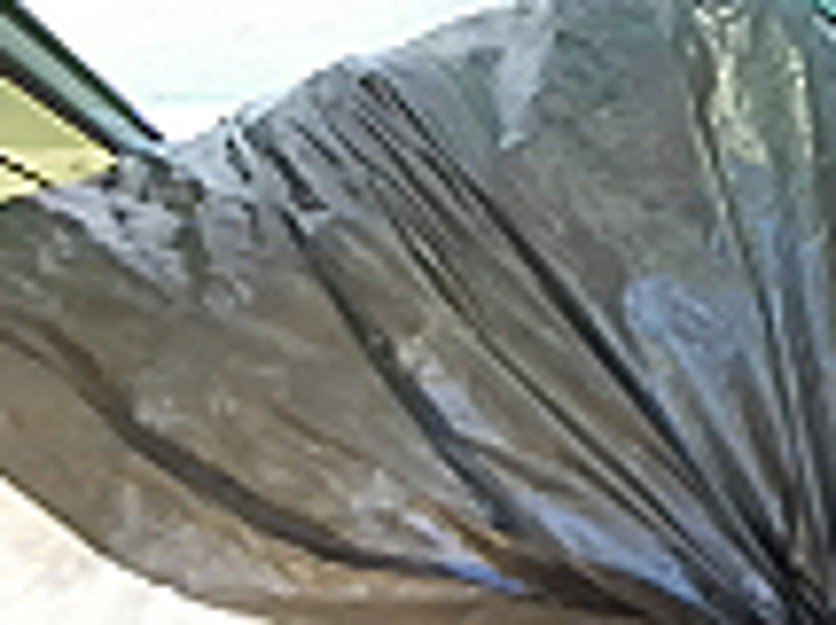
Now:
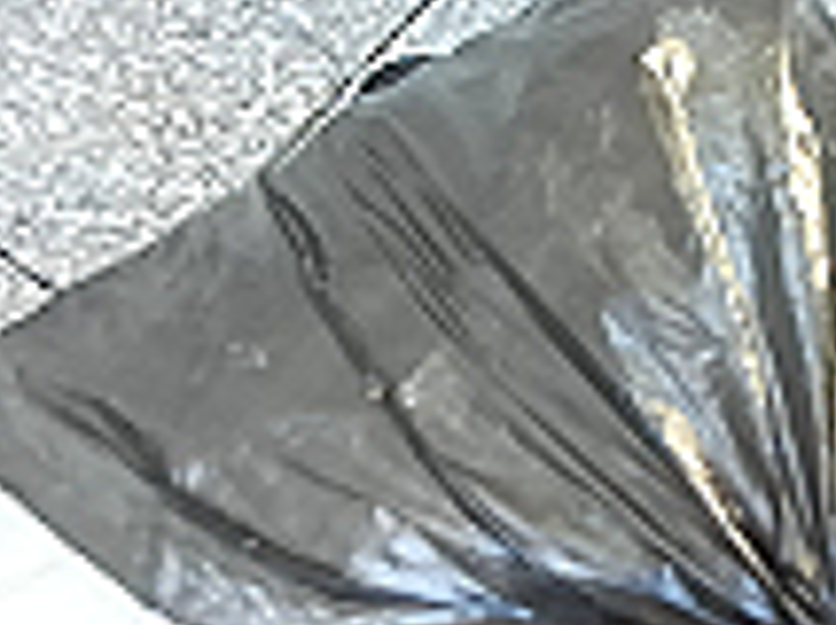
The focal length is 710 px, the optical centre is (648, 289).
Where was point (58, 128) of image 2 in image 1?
out of view
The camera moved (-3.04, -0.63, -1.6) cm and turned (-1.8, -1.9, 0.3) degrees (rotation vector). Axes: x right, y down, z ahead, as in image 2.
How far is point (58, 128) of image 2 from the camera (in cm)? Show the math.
In image 1: out of view, so can't triangulate
Depth by eye ≈ 65.4 cm
